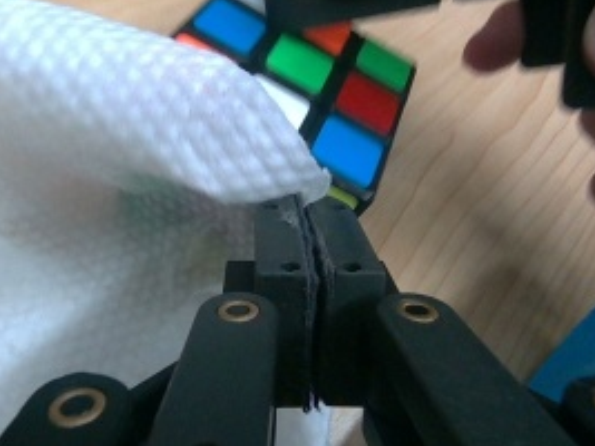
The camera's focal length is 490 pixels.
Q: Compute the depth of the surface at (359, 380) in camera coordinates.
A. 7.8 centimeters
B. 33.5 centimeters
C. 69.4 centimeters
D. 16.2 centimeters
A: A
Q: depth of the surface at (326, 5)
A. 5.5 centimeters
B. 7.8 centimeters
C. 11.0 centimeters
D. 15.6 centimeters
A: C
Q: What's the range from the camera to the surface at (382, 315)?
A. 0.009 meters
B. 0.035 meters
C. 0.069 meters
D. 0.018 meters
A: C
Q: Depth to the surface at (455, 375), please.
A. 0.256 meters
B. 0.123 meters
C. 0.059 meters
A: C
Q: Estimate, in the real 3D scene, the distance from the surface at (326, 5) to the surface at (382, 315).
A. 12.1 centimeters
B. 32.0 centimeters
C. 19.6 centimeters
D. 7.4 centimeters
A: D
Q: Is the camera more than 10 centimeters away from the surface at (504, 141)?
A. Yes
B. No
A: A
